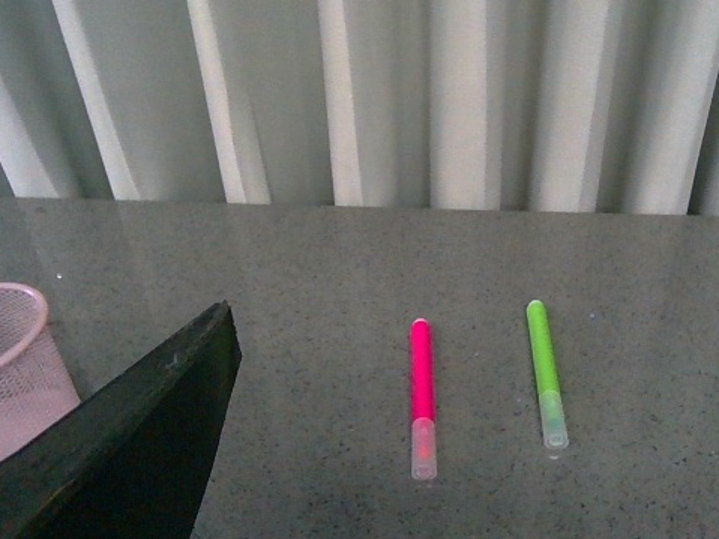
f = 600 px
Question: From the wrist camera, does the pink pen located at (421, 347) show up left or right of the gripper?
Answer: Left.

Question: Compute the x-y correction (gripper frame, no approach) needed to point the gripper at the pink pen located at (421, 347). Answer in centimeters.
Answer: 1.1 centimeters left, 25.9 centimeters down.

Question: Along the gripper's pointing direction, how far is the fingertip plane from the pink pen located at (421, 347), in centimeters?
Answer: 25.5 centimeters.

